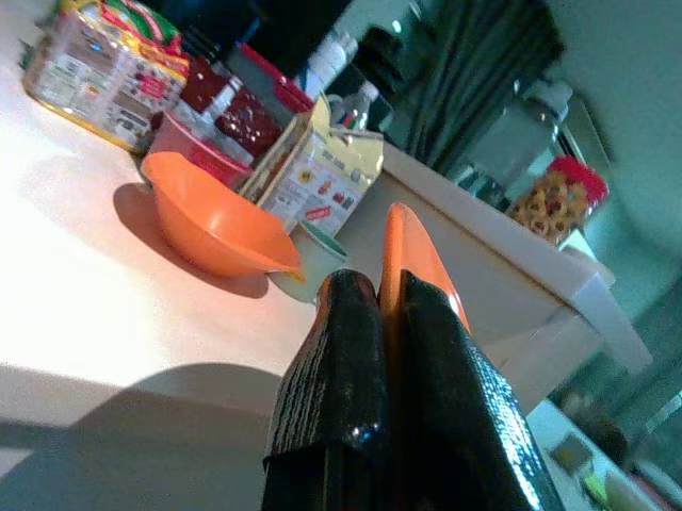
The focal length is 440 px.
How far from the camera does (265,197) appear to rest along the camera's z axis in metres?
0.603

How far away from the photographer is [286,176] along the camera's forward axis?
59.6 centimetres

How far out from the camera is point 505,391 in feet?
0.219

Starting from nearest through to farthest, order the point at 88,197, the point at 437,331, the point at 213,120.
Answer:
the point at 437,331
the point at 88,197
the point at 213,120

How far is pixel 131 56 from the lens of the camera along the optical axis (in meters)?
0.519

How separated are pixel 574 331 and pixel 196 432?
39.0 cm

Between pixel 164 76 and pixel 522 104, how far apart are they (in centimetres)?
54.3

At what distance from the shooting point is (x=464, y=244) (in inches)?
22.27

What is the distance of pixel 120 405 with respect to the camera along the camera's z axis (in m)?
0.238

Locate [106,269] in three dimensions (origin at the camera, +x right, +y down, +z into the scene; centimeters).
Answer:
(-17.2, 1.0, 31.0)

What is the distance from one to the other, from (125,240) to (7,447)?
0.179m

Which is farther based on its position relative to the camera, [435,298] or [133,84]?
[133,84]

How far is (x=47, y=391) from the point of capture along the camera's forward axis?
8.40 inches

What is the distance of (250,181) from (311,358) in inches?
22.74

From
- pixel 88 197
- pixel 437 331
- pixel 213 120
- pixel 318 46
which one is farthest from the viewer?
pixel 318 46

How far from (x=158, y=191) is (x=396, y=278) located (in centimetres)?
35.0

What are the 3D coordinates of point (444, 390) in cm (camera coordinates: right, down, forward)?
(1.4, 1.9, 6.1)

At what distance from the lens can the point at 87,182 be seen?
16.37 inches

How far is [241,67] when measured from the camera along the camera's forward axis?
0.674m

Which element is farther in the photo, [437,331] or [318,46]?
[318,46]

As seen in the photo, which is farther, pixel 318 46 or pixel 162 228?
pixel 318 46

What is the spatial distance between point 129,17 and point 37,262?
457 millimetres

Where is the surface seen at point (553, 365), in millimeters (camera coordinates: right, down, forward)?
(236, 123, 482)
